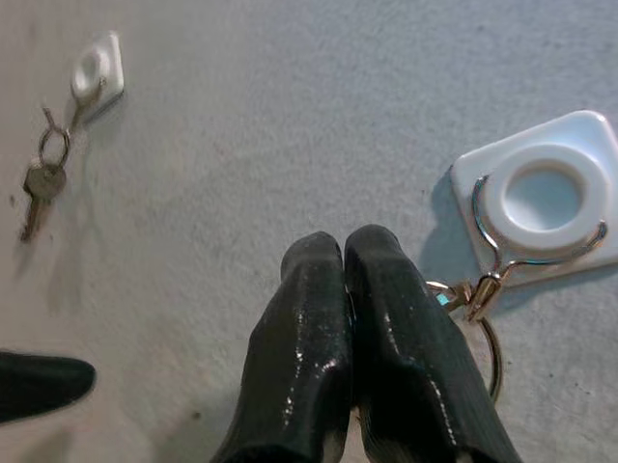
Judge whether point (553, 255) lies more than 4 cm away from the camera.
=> yes
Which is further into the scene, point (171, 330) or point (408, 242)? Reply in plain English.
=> Point (171, 330) sits farther back.
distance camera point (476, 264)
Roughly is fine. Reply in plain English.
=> Looks like 12 cm.
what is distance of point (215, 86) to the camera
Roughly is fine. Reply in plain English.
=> 20 cm or so.
